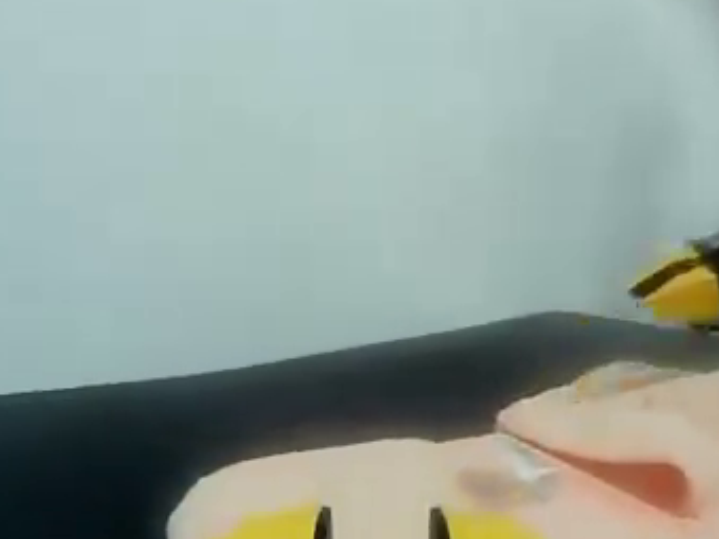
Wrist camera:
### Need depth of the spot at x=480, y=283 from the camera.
24.9in

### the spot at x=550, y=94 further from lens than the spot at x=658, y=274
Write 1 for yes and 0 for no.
1

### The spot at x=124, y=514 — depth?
7.2in

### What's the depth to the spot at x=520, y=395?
13.7in

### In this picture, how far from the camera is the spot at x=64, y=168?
14.6in

